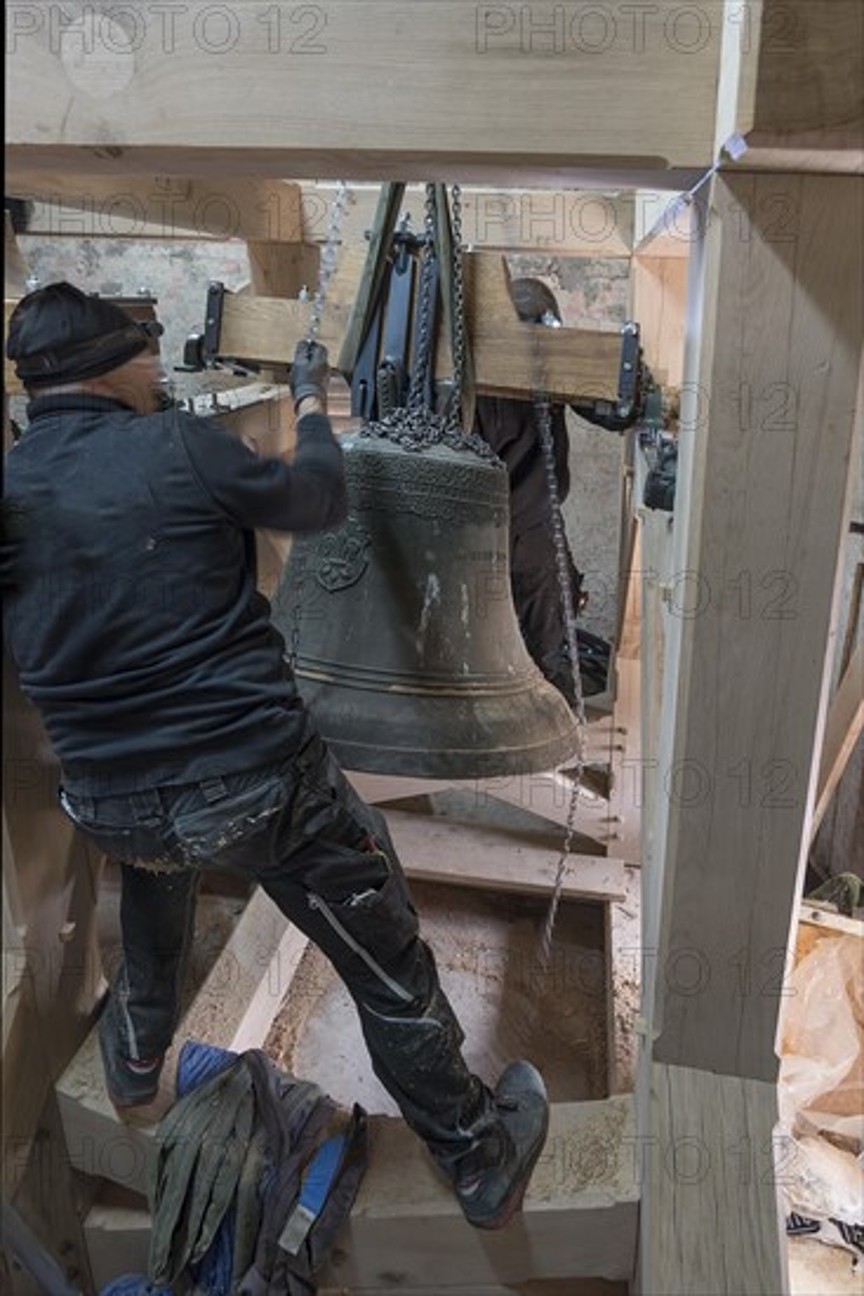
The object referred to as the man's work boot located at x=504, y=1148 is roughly 0.3 m long.
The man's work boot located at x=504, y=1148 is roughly 0.1 m across.
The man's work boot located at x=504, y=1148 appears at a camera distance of 2.5 m.
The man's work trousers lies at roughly 2.5 m from the camera.
